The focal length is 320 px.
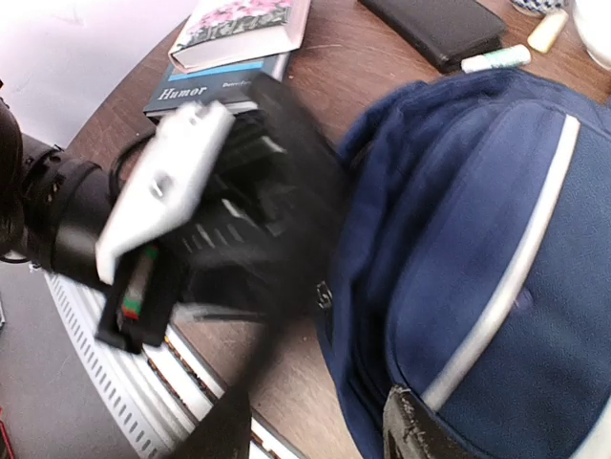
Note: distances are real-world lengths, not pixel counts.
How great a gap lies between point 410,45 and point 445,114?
17.3 centimetres

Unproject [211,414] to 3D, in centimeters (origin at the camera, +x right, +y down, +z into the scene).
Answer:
(-2.6, 4.9, 7.2)

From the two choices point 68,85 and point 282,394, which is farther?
point 68,85

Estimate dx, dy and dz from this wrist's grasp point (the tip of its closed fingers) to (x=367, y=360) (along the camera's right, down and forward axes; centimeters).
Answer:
(3.0, 2.0, 7.7)

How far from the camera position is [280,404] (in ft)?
0.74

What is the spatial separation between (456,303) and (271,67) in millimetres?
303

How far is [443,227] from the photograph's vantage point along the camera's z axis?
0.576 feet

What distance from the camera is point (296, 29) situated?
32.2 cm

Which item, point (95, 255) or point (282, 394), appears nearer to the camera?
point (95, 255)

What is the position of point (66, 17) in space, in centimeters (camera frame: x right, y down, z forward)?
(-44.1, -37.9, 38.2)

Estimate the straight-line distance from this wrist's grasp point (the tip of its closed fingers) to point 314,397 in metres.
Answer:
0.15

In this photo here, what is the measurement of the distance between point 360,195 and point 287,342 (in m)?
0.14

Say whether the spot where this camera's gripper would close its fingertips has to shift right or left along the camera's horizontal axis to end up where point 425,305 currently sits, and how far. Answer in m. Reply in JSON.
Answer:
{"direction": "right", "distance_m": 0.061}

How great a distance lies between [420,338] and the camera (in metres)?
0.16

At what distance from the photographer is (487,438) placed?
0.439ft

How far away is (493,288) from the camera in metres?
0.16

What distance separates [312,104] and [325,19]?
0.17m

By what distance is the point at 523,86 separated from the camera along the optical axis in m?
0.21

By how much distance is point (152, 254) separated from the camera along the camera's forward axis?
11.6cm

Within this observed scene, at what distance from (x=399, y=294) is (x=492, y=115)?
0.490 ft

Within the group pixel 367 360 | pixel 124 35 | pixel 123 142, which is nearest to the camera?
pixel 367 360

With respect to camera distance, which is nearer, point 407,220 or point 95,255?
point 95,255

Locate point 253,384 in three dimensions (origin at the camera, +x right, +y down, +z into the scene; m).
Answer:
(-0.046, 0.127, 0.238)

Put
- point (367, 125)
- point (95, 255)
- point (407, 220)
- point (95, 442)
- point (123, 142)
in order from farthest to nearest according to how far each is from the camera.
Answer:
point (123, 142), point (95, 442), point (367, 125), point (407, 220), point (95, 255)

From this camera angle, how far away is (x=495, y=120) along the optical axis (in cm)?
19.5

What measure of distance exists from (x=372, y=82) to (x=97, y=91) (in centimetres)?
51.8

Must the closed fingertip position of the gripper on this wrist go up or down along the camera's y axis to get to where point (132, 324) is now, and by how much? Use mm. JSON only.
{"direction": "up", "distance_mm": 19}
